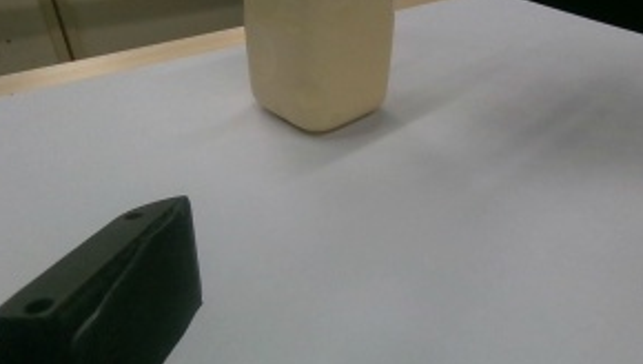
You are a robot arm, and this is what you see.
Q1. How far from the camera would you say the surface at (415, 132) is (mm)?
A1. Approx. 344 mm

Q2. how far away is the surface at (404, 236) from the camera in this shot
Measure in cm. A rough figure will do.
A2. Approx. 25 cm

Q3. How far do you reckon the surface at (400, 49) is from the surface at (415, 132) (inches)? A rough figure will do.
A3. Approx. 6 in

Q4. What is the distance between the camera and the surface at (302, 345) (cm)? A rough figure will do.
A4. Approx. 20 cm

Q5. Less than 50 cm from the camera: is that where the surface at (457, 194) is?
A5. Yes

